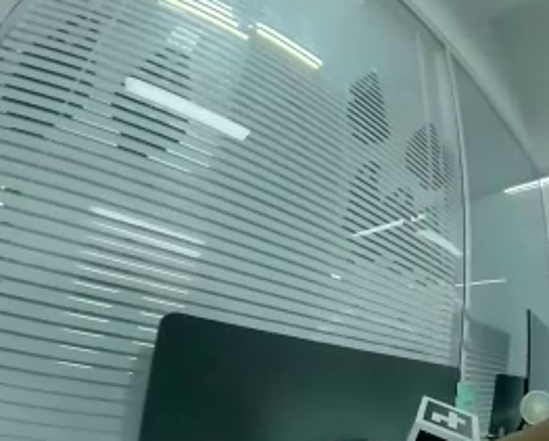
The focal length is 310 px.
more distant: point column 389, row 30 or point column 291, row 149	point column 389, row 30
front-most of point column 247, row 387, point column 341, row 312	point column 247, row 387
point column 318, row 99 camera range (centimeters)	76.3
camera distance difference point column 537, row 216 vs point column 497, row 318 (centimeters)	62.7
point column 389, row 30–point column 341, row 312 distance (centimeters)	106.7
